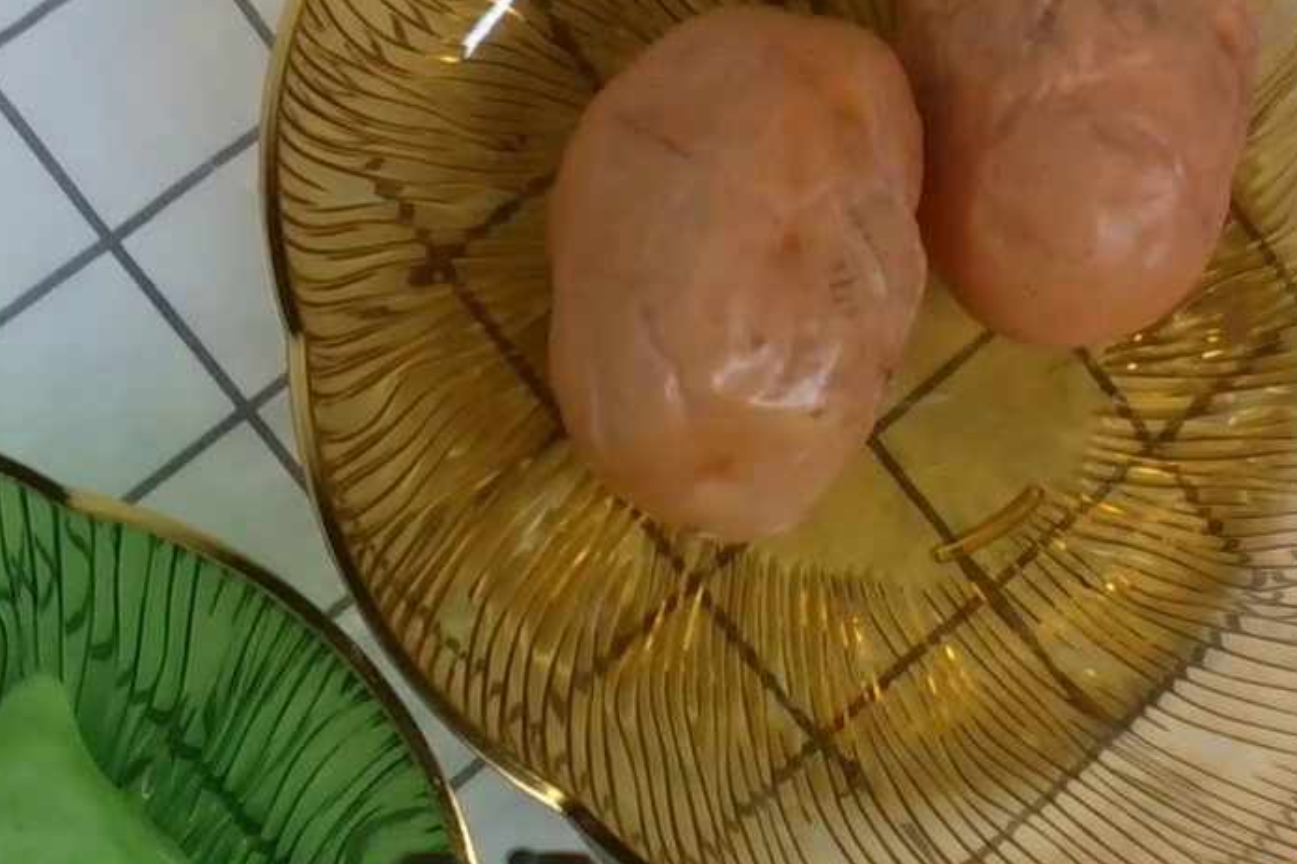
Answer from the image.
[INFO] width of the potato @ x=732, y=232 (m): 0.063
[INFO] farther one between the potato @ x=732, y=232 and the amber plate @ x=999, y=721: amber plate
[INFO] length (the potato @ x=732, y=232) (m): 0.091
